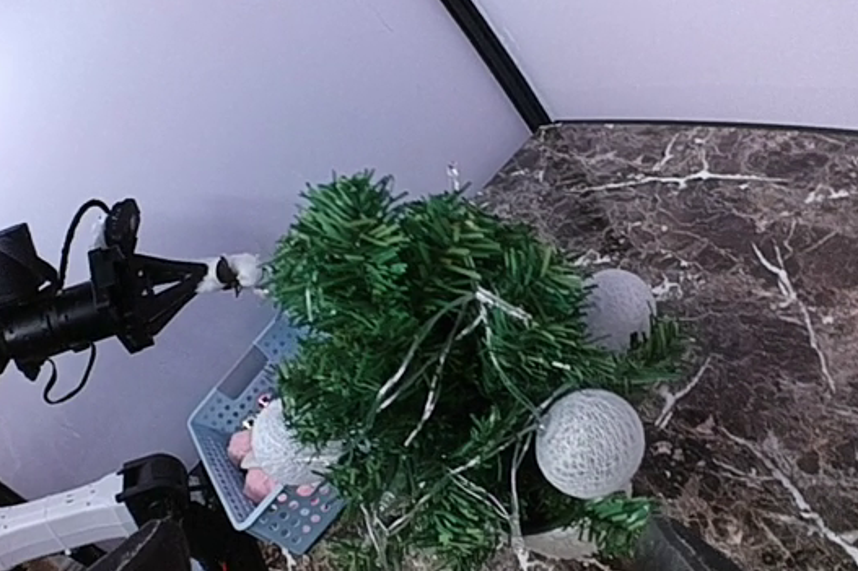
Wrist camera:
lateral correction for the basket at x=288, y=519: left
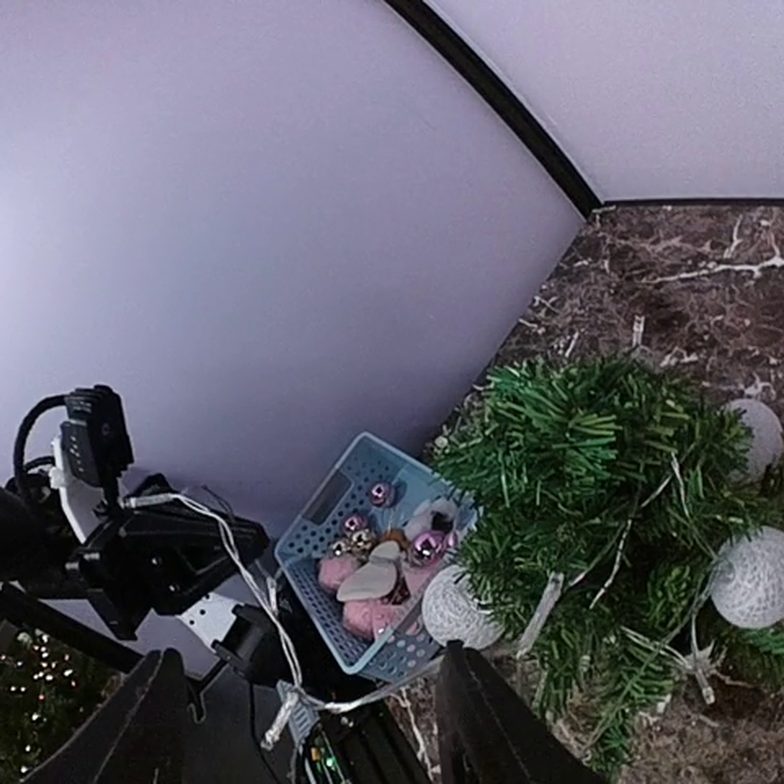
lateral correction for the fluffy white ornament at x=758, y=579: right
